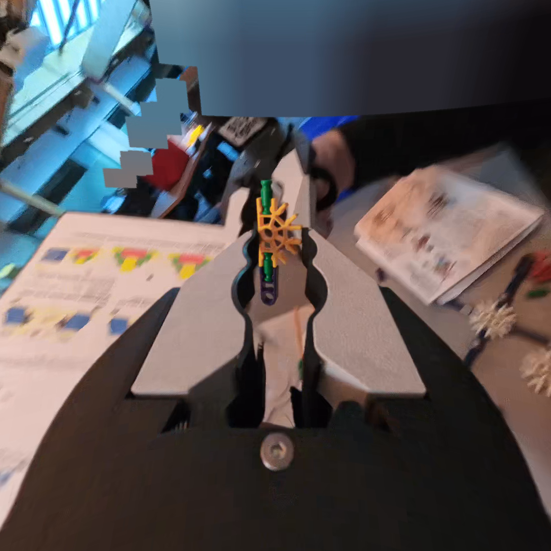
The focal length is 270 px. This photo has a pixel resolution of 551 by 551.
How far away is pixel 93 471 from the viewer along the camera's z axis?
0.053 m

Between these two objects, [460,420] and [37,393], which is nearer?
[460,420]

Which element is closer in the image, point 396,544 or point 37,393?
point 396,544

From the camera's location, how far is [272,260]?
14.8 cm

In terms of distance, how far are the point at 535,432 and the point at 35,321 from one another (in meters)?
0.539

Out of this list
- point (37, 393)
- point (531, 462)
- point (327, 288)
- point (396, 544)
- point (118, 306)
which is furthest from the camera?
point (118, 306)

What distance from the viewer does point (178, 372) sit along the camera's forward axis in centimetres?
6.9

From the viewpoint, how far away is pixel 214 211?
362.7 centimetres

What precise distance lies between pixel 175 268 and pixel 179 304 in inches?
13.13

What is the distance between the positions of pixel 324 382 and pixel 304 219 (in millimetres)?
131

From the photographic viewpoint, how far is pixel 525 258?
289 millimetres

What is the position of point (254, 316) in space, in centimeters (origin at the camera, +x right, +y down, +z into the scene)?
(-4.4, 8.3, 58.9)

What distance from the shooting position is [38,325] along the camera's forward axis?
1.142 ft

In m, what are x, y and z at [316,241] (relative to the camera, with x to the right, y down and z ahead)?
(0.018, -0.016, 0.119)

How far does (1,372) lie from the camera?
0.318m

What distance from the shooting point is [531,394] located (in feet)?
0.812

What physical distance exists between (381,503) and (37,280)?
0.485 meters

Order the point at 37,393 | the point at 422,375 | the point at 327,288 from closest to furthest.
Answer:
the point at 422,375 → the point at 327,288 → the point at 37,393

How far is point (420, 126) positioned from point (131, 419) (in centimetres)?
39.0

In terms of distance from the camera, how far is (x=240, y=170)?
0.263 metres

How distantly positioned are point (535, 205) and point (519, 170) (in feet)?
0.195

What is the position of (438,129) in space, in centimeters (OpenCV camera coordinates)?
(19.9, -18.0, 32.2)

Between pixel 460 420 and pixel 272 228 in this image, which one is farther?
pixel 272 228
